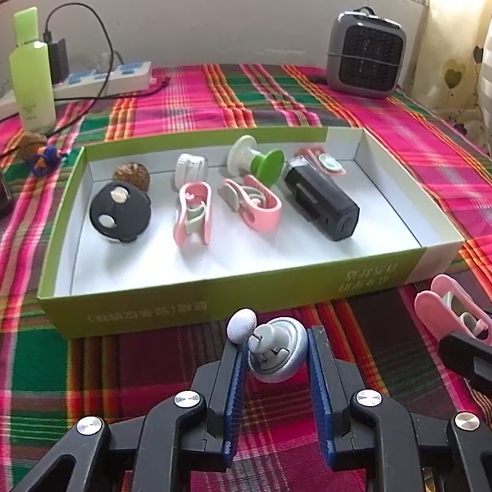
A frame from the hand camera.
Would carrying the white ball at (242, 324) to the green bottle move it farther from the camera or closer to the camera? Farther.
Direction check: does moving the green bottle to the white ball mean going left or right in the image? Right.
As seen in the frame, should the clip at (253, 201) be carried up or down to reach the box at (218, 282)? Down.
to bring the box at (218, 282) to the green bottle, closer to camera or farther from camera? Farther.
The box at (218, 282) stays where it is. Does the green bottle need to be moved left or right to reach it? Right.
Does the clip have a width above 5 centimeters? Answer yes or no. No.
